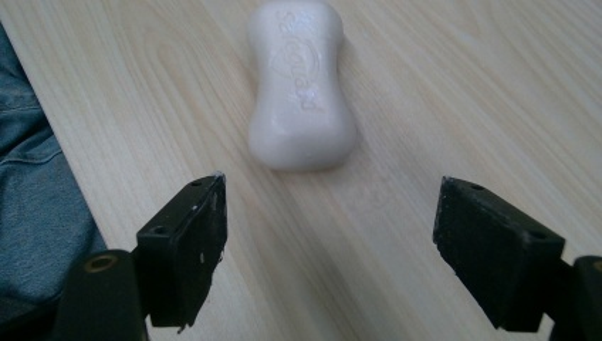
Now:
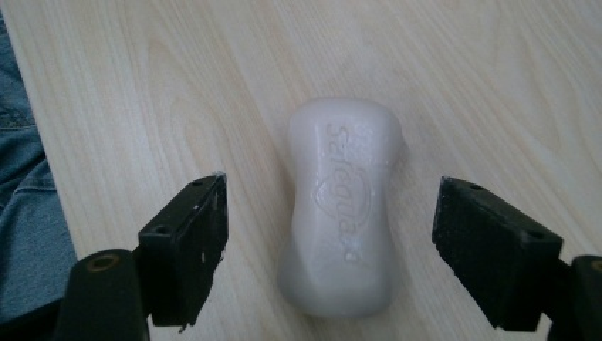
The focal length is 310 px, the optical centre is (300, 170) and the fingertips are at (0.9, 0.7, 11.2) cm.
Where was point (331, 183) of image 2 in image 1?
[284, 53]
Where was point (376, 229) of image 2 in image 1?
[327, 82]
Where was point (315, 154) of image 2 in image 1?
[269, 34]
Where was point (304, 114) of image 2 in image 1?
[257, 12]
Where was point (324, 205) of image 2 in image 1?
[280, 70]
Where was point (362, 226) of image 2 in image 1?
[314, 81]
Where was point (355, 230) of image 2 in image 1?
[309, 85]
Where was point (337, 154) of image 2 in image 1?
[286, 32]
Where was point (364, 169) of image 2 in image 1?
[310, 40]
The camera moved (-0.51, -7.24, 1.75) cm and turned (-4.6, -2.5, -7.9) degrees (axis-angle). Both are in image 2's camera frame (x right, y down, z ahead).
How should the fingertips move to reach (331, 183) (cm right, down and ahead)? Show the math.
Match in image 1: (284, 53)
Lens distortion: small
Corrected for the turn = (284, 53) rotated by (4.6, 2.5, 7.9) degrees = (316, 24)
Parallax in y = 24 − 183 = -159 px
Pixels from centre = 24 − 170 = -146 px
Depth = (focal length × move down − pixels from centre × move ahead) ÷ parallax = (310 × (-7.24) − (-146) × 1.75) ÷ (-159) = (-2244.4 − (-255.5)) ÷ (-159) = -1988.9 ÷ (-159) = 12.5 cm
Right of the camera = (x − centre x) × depth ÷ focal length = (331 − 300) × 12.5 ÷ 310 = 1.2 cm
Down from the camera = (y − centre y) × depth ÷ focal length = (183 − 170) × 12.5 ÷ 310 = 0.5 cm
Offset = (right, down, depth) − fingertips = (1.2, 0.5, 12.5) − (0.9, 0.7, 11.2) = (0.3, -0.2, 1.3) cm
If I closed now, would that point be between the fingertips? maybe
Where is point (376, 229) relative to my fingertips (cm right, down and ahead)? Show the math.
Match in image 1: (327, 82)
Lens distortion: small
Corrected for the turn = (327, 82) rotated by (4.6, 2.5, 7.9) degrees = (356, 60)
Parallax in y = 60 − 229 = -169 px
Pixels from centre = 60 − 170 = -110 px
Depth = (focal length × move down − pixels from centre × move ahead) ÷ parallax = (310 × (-7.24) − (-110) × 1.75) ÷ (-169) = (-2244.4 − (-192.5)) ÷ (-169) = -2051.9 ÷ (-169) = 12.1 cm
Right of the camera = (x − centre x) × depth ÷ focal length = (376 − 300) × 12.1 ÷ 310 = 3.0 cm
Down from the camera = (y − centre y) × depth ÷ focal length = (229 − 170) × 12.1 ÷ 310 = 2.3 cm
Offset = (right, down, depth) − fingertips = (3.0, 2.3, 12.1) − (0.9, 0.7, 11.2) = (2.1, 1.6, 0.9) cm
If I closed now, would that point be between the fingertips? no
